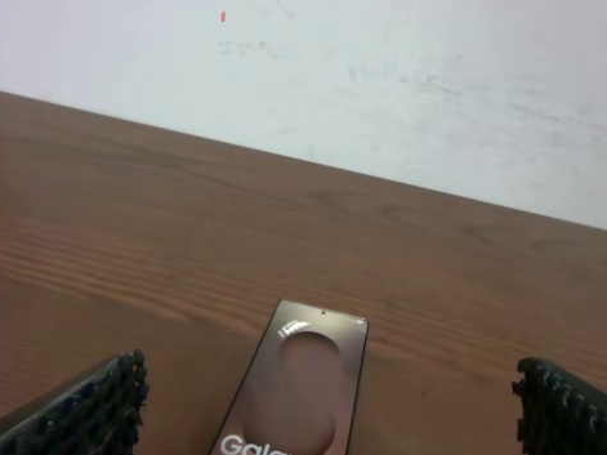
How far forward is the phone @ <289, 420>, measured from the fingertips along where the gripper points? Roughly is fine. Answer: 11 cm
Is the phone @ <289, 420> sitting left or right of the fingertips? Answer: Left
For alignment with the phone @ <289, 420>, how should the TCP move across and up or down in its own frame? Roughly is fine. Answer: 3 cm left, 15 cm down
